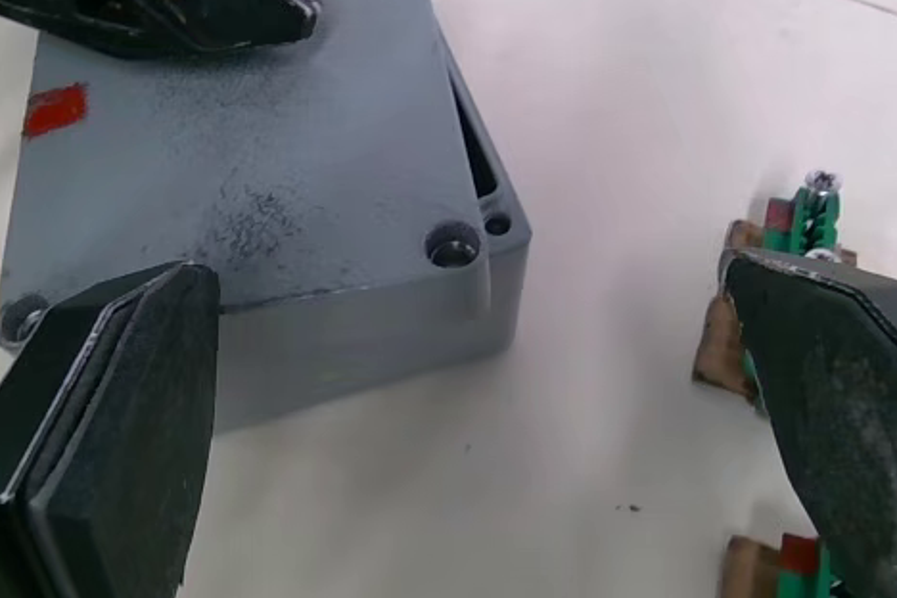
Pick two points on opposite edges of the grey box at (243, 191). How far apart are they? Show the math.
Real span ~ 8.1 cm
Edge pixels: (5, 260), (482, 123)
Span in the image = sqrt((482 - 5)**2 + (260 - 123)**2) = 496 px
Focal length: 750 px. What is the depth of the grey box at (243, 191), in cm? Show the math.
Distance = focal length * real span / span in the image = 750 * 8.1 / 496 = 12.2 cm
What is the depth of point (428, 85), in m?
0.120
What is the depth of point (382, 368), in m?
0.143
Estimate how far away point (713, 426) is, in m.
0.146
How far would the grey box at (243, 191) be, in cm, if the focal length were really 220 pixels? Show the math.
Distance = focal length * real span / span in the image = 220 * 8.1 / 496 = 3.6 cm
